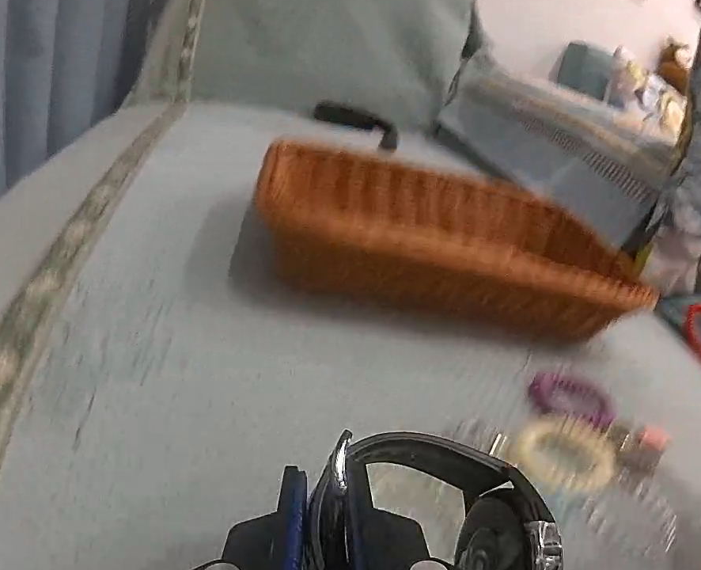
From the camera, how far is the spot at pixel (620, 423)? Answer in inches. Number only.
10.8

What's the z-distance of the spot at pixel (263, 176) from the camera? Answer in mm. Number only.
314

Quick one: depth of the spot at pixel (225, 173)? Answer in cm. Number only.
52.5

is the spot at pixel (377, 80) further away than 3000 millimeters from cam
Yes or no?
No

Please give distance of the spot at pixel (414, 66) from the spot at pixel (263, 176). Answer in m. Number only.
1.001

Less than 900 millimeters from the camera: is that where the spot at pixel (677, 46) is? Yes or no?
No

